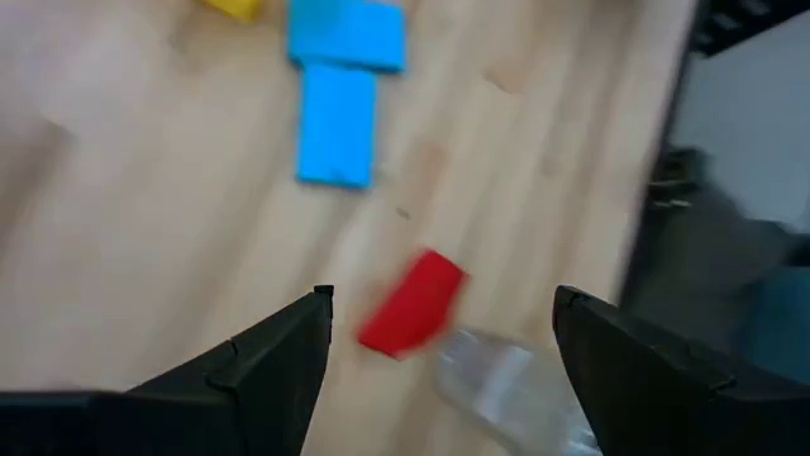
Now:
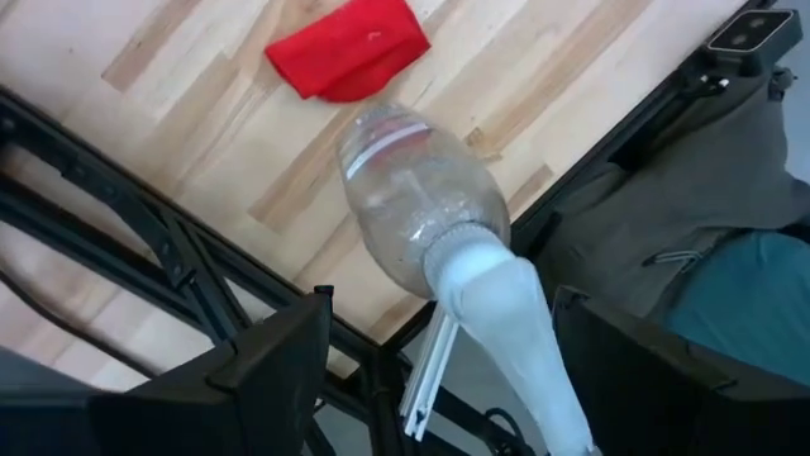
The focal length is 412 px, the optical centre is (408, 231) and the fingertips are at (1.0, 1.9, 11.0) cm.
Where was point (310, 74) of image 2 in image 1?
[393, 338]
